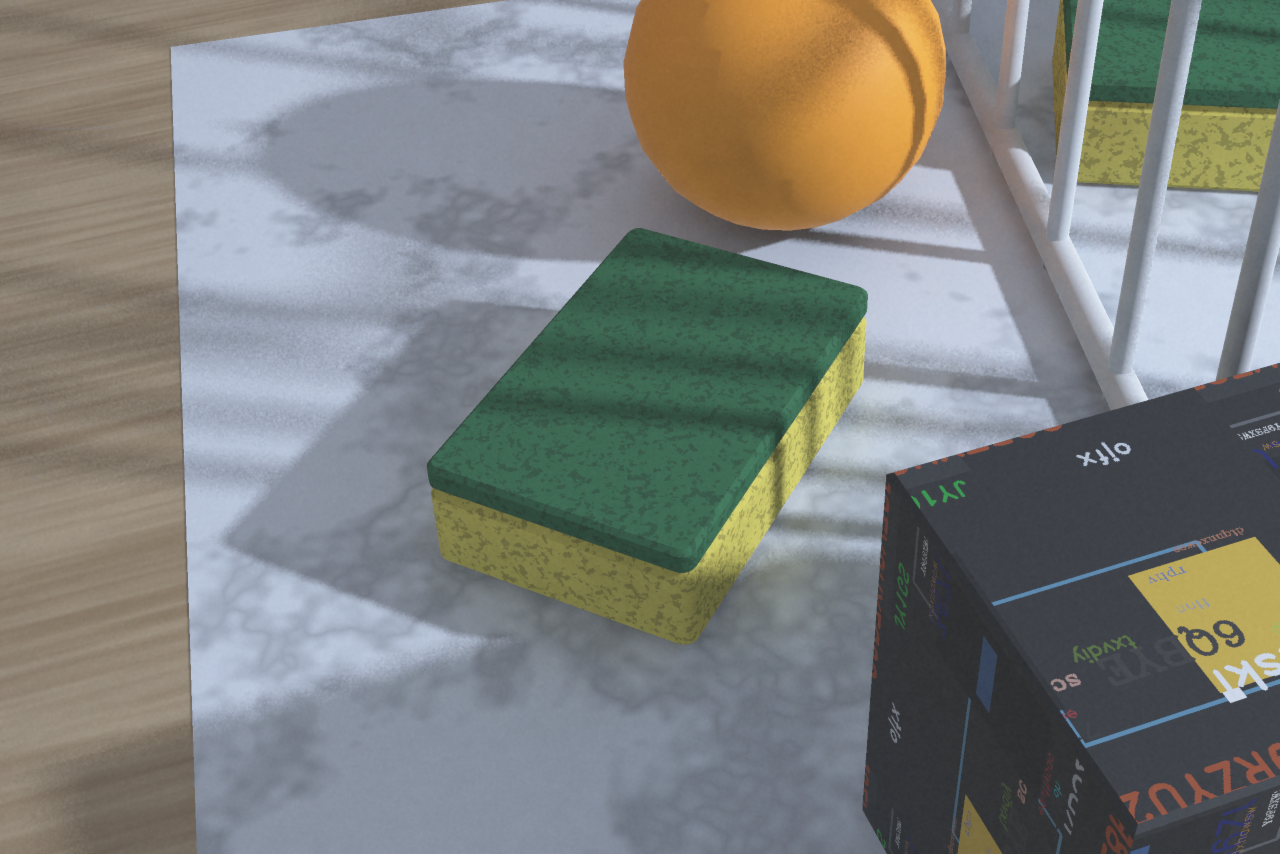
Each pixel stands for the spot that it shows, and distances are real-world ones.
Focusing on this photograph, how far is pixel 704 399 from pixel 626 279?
0.04 metres

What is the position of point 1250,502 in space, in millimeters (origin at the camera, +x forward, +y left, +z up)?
(244, -84, -10)

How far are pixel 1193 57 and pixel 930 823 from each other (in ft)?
0.77

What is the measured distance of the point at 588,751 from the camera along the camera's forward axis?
0.32 m

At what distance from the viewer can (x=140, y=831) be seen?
308mm

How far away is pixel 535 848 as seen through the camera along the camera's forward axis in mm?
302

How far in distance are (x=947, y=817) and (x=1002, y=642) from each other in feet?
0.16

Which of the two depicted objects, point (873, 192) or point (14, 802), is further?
point (873, 192)

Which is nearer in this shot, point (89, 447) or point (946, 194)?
point (89, 447)

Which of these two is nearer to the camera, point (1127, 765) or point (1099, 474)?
point (1127, 765)

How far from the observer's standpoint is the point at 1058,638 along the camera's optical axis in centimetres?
22.7

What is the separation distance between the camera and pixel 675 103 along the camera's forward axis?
0.40m

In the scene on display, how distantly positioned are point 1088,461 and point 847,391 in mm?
128

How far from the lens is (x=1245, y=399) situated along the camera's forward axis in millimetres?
260

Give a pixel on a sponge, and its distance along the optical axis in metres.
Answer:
[651, 432], 0.340 metres

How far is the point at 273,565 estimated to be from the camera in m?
0.35

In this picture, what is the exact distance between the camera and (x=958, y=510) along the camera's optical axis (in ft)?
0.80

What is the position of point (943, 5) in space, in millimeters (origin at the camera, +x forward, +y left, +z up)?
(495, -84, 117)
